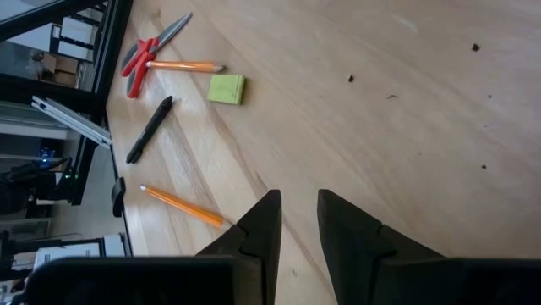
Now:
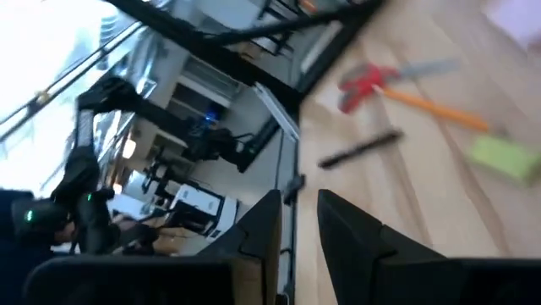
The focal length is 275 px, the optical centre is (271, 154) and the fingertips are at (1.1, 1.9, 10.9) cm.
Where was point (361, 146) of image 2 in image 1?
[149, 125]
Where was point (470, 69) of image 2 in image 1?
[200, 20]
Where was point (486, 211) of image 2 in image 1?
[232, 143]
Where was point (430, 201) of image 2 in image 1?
[202, 153]
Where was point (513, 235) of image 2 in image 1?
[248, 155]
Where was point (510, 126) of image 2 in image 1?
[227, 61]
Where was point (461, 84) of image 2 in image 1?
[198, 36]
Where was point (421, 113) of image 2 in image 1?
[181, 74]
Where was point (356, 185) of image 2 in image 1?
[158, 166]
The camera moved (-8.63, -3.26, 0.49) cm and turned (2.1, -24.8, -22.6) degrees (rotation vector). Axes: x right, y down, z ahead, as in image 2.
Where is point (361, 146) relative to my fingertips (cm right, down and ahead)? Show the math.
Match in image 1: (149, 125)
Lens distortion: small
With the camera's turn undone = (149, 125) rotated by (-2.1, 24.8, 22.6) degrees = (289, 118)
Disparity in x = 289 - 361 = -72 px
Pixels from centre = 289 - 271 = 18 px
Depth = (focal length * move right - pixels from centre * move ahead) / disparity = (275 * (-8.63) - 18 * 0.49) / (-72) = (-2373.25 - 8.82) / (-72) = -2382.07 / (-72) = 33.1 cm
Right of the camera = (x - centre x) * depth / focal length = (361 - 271) * 33.1 / 275 = 10.8 cm
Down from the camera = (y - centre y) * depth / focal length = (146 - 154) * 33.1 / 275 = -1.0 cm
From the fingertips = (right, down, depth) - fingertips = (10.8, -1.0, 33.1) - (1.1, 1.9, 10.9) = (9.7, -2.9, 22.2) cm
Between the fingers? no
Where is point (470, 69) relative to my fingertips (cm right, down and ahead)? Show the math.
Match in image 1: (200, 20)
Lens distortion: small
With the camera's turn undone = (200, 20) rotated by (-2.1, 24.8, 22.6) degrees = (374, 36)
Disparity in x = 374 - 470 = -96 px
Pixels from centre = 374 - 271 = 103 px
Depth = (focal length * move right - pixels from centre * move ahead) / disparity = (275 * (-8.63) - 103 * 0.49) / (-96) = (-2373.25 - 50.47) / (-96) = -2423.72 / (-96) = 25.2 cm
Right of the camera: about 18.5 cm
Down from the camera: about -7.8 cm
From the fingertips = (right, down, depth) - fingertips = (18.5, -7.8, 25.2) - (1.1, 1.9, 10.9) = (17.4, -9.7, 14.3) cm
Between the fingers? no
